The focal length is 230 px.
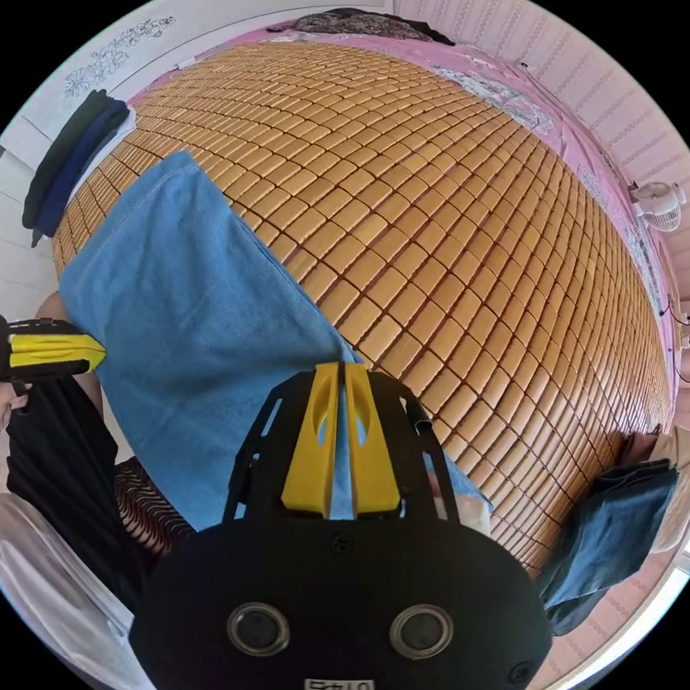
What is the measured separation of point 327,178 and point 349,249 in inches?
3.96

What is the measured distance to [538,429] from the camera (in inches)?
7.93

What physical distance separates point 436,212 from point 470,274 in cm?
8.3

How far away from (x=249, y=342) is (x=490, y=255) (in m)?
0.28

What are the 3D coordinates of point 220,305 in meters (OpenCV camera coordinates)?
(-0.110, -0.037, 0.183)

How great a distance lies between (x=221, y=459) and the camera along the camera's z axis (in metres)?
0.17

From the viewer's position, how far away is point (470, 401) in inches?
8.01

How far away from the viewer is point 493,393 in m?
0.20

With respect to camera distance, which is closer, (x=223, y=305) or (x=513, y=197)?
(x=223, y=305)

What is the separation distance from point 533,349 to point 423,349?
0.15 meters

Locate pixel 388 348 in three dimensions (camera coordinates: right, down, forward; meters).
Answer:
(0.039, 0.003, 0.206)

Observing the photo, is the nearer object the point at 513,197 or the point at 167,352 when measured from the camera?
the point at 167,352

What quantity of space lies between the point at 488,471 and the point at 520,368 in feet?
0.39

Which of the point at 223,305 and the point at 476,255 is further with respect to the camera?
the point at 476,255

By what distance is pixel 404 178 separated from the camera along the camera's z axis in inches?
9.05

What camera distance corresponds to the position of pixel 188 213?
7.21 inches

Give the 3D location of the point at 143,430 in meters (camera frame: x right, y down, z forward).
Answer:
(-0.209, 0.083, 0.167)

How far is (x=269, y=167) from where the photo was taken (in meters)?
0.22

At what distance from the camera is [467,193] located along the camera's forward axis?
0.773 ft

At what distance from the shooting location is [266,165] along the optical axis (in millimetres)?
221
